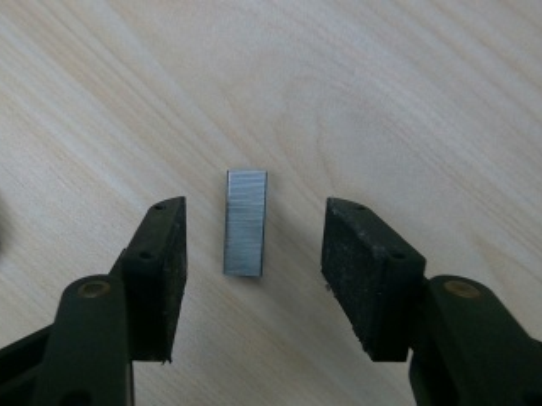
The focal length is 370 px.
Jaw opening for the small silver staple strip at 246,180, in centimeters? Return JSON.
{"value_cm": 1.2}
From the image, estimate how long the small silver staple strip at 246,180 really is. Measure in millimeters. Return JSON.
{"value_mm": 34}
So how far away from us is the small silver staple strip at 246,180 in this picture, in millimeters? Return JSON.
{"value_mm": 117}
